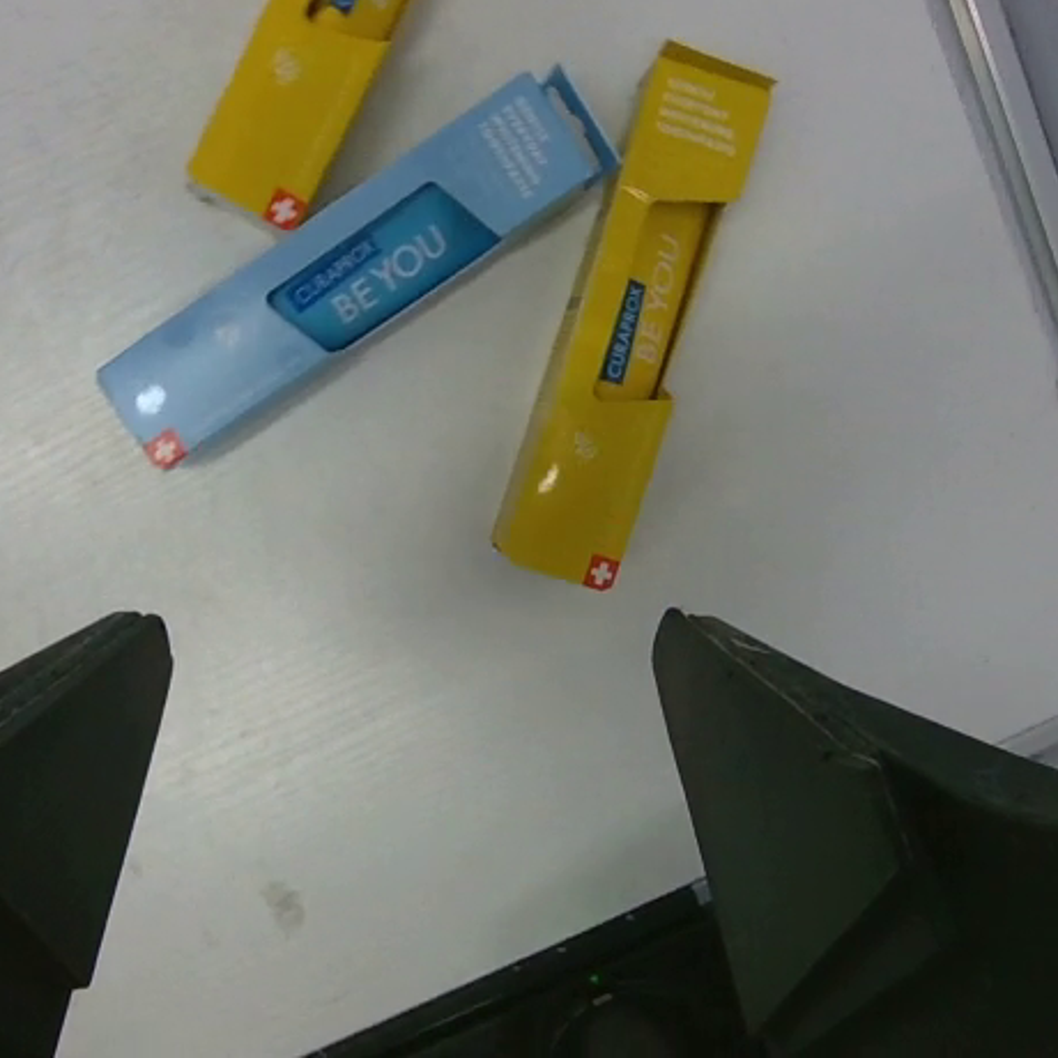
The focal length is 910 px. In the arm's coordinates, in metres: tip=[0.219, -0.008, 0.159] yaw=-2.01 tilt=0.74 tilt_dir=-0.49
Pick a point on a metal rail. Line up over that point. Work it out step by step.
Metal rail: at (1040, 210)
Spot straight below the gripper: (382, 496)
Gap right in the image ≈ 0.233 m
Gap up in the image ≈ 0.099 m
Image right, in the arm's axes = (cos(yaw), sin(yaw)) = (cos(-2.01), sin(-2.01)) = (-0.425, -0.905)
Image up, in the arm's axes = (-sin(yaw), cos(yaw)) = (0.905, -0.425)
Move = gap right × image right + gap up × image up = 0.233 × (-0.425, -0.905) + 0.099 × (0.905, -0.425) = (-0.009, -0.253) m
Target = tip + move = (0.219, -0.008) + (-0.009, -0.253) = (0.210, -0.261) m
Distance to move = √((-0.009)² + (-0.253)²) = 0.253 m
Already lined up (within 0.02 m)? 0.253 ≥ 0.02, so no
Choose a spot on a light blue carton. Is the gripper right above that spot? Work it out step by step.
Light blue carton: at (364, 263)
Spot straight below the gripper: (382, 496)
Gap right in the image ≈ -0.005 m
Gap up in the image ≈ 0.074 m
Image right, in the arm's axes = (cos(yaw), sin(yaw)) = (cos(-2.01), sin(-2.01)) = (-0.425, -0.905)
Image up, in the arm's axes = (-sin(yaw), cos(yaw)) = (0.905, -0.425)
Move = gap right × image right + gap up × image up = -0.005 × (-0.425, -0.905) + 0.074 × (0.905, -0.425) = (0.069, -0.027) m
Target = tip + move = (0.219, -0.008) + (0.069, -0.027) = (0.288, -0.035) m
Distance to move = √(0.069² + (-0.027)²) = 0.074 m
Lined up (within 0.02 m)? 0.074 ≥ 0.02, so no
